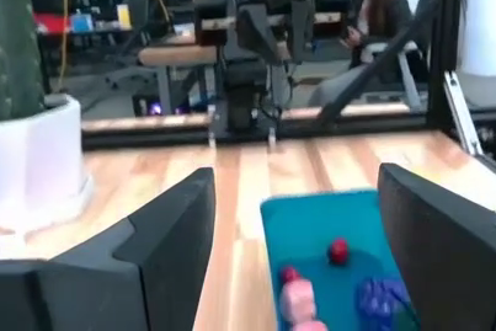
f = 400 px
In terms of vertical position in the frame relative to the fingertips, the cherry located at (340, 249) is further down.
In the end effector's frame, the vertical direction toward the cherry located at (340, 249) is down.
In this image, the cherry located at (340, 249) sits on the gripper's right.
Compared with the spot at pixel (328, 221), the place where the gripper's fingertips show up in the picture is higher.
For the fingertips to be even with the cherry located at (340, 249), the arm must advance 23 centimetres.
